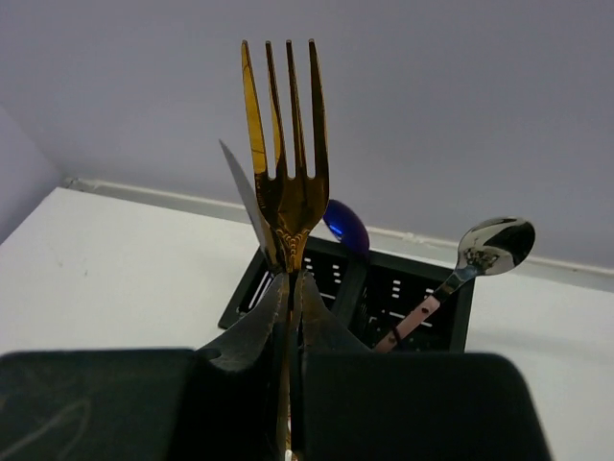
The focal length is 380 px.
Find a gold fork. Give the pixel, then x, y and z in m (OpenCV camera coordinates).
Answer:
[288, 183], at (-0.007, -0.018, 0.135)

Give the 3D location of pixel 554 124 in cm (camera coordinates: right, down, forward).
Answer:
(21.7, -9.6, 33.2)

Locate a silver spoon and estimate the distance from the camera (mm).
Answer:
[494,246], 260 mm

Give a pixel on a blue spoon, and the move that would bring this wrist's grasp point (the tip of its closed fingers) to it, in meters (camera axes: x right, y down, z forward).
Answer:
(344, 226), offset (0.035, -0.025, 0.165)

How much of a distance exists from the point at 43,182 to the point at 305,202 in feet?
2.27

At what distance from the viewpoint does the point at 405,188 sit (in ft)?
1.49

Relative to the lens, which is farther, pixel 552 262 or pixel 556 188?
pixel 552 262

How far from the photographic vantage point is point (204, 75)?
41.0 centimetres

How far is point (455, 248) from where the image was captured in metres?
0.49

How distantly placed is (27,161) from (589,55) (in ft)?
2.48

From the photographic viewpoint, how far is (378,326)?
0.38 meters

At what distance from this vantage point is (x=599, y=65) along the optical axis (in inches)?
11.24

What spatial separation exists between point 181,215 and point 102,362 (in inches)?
22.64

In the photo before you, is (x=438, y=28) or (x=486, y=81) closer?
(x=438, y=28)

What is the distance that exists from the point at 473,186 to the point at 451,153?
5.2 centimetres

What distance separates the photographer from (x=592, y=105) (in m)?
0.31

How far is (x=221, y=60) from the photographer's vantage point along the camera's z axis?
1.270 feet

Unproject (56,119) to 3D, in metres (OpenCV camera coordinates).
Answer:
(-0.372, -0.167, 0.552)

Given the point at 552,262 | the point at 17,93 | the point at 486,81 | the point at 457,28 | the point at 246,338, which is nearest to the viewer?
the point at 246,338

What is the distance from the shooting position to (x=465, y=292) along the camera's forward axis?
0.29 metres
